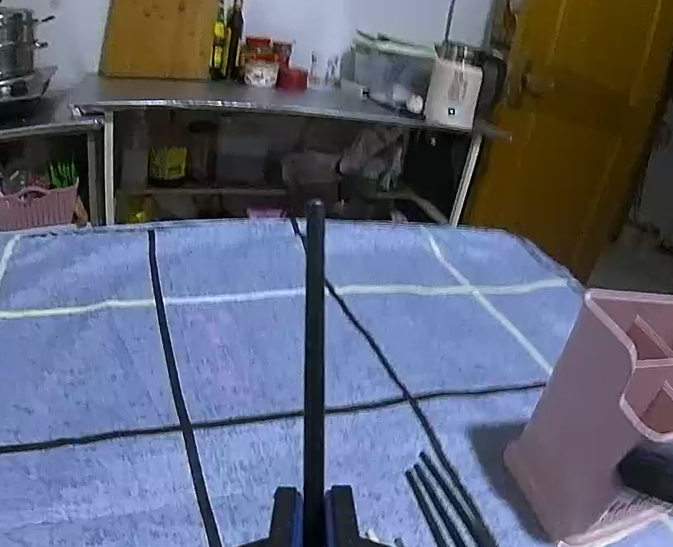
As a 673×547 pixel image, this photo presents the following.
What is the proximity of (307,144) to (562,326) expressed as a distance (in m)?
1.25

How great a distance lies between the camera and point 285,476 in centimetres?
29.1

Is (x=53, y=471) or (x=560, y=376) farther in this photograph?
(x=560, y=376)

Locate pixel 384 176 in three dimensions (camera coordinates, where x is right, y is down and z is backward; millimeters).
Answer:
(163, -332, -1714)

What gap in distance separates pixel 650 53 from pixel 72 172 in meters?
1.97

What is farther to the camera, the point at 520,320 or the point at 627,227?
the point at 627,227

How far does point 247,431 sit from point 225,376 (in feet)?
0.18

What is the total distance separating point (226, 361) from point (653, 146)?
3.61 meters

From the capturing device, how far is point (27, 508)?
0.23 m

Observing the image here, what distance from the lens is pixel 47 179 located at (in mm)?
1050

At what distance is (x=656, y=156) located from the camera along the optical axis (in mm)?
3062

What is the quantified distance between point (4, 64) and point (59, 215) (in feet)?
1.40

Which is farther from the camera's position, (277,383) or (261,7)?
(261,7)

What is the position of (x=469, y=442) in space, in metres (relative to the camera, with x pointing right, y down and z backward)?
(0.097, 0.118, -0.343)

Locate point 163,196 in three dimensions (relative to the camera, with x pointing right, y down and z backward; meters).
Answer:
(-0.527, -0.252, -1.509)

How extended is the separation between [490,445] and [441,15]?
1.68 m

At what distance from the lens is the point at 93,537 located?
8.82 inches

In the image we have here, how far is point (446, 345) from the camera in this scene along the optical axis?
44.2 cm

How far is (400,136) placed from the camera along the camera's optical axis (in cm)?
169.2

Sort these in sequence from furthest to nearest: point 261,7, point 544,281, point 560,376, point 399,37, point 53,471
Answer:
point 399,37, point 261,7, point 544,281, point 560,376, point 53,471

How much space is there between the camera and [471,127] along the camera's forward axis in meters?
1.38

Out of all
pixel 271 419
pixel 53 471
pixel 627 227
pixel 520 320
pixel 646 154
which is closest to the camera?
pixel 53 471

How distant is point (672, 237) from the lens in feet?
11.11
